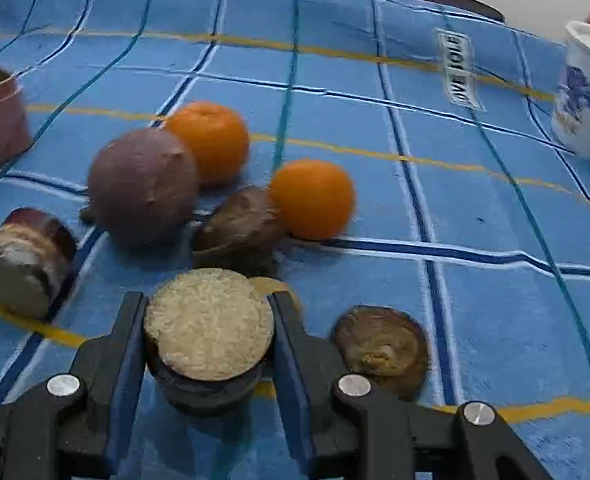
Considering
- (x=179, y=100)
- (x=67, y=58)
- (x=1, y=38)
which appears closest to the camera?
(x=179, y=100)

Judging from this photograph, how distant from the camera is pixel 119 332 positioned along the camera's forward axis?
0.094m

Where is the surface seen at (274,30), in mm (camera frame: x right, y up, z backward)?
(-13, 193, -363)

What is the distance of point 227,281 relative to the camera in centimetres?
11.4

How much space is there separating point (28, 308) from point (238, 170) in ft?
0.398

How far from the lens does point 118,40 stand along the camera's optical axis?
1.157ft

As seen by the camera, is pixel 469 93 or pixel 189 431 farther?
pixel 469 93

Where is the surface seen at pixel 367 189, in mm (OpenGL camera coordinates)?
(39, 26, -224)

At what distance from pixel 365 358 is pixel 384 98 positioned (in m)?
0.240

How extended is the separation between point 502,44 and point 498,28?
0.023m

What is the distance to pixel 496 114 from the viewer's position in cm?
32.9

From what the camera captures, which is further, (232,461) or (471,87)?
(471,87)

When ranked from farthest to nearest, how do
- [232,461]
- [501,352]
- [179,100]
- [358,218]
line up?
[179,100]
[358,218]
[501,352]
[232,461]

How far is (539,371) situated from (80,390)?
16.3cm

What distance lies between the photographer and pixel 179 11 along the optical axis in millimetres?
367

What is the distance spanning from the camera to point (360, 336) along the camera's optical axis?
5.35 inches

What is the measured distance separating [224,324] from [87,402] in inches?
1.62

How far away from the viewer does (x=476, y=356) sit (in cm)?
15.3

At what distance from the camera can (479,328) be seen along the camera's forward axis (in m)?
0.163

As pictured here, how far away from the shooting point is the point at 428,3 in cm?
37.6

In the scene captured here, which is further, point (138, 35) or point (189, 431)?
point (138, 35)

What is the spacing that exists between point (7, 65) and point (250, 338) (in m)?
0.379

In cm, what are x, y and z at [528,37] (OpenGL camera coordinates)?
(25.8, 19.7, -36.2)
